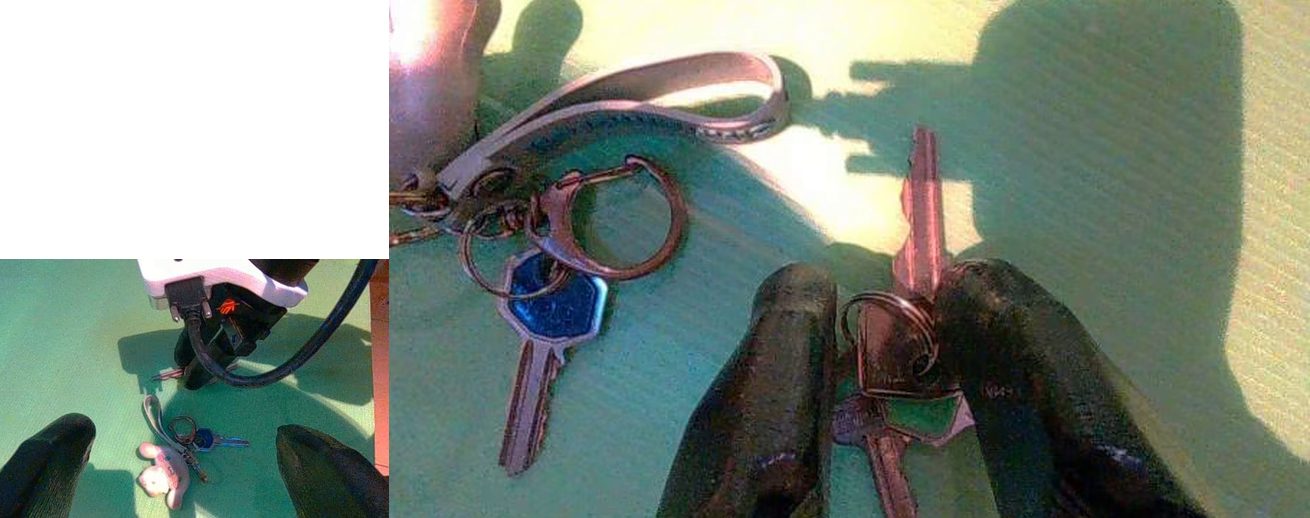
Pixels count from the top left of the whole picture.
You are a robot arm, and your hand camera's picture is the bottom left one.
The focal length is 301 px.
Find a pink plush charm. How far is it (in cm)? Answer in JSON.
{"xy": [159, 477], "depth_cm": 22.1}
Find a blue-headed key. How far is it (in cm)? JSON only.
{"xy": [205, 441], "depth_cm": 24.1}
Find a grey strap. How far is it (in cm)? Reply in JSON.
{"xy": [152, 413], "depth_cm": 25.7}
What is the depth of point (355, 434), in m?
0.245
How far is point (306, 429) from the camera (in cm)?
9.4
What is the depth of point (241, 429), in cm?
24.7
